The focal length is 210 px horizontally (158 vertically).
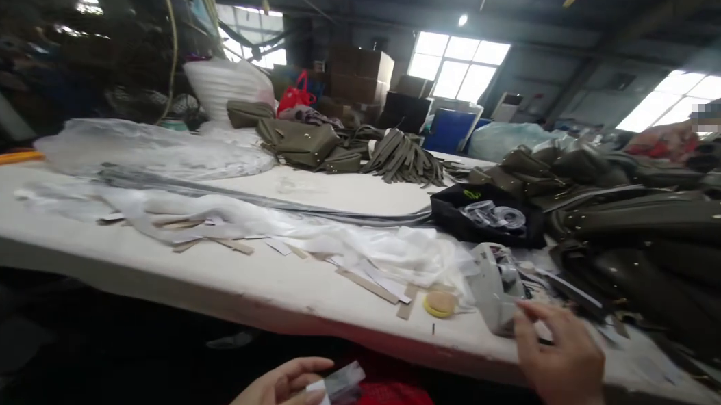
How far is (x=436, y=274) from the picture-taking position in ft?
1.424

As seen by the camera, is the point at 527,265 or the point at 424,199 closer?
the point at 527,265

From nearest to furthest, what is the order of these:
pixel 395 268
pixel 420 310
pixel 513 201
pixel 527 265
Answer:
pixel 420 310 < pixel 395 268 < pixel 527 265 < pixel 513 201

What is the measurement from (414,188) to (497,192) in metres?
0.321

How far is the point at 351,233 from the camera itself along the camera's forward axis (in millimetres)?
527

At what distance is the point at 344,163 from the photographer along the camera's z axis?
0.941 m

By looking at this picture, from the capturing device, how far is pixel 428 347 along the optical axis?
315mm

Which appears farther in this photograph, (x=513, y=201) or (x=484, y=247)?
(x=513, y=201)

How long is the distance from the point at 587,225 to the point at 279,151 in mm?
1115

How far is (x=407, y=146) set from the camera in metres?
1.074

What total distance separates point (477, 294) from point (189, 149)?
40.25 inches

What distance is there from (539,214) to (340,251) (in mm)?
695

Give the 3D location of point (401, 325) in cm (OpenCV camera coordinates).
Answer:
(7.1, 28.5, 34.1)

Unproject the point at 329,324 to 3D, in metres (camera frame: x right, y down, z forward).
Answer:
(-0.055, 0.290, 0.364)

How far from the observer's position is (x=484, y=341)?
32.0 centimetres

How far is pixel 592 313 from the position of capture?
37.5cm

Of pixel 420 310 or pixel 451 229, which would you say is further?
pixel 451 229

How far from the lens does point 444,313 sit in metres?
0.356

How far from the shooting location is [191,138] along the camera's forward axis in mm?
829

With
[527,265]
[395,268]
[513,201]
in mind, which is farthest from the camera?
[513,201]

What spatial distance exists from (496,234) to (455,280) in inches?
9.25

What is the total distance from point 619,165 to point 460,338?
1.083 meters

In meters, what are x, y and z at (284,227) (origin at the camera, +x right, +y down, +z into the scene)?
(-0.188, 0.086, 0.554)
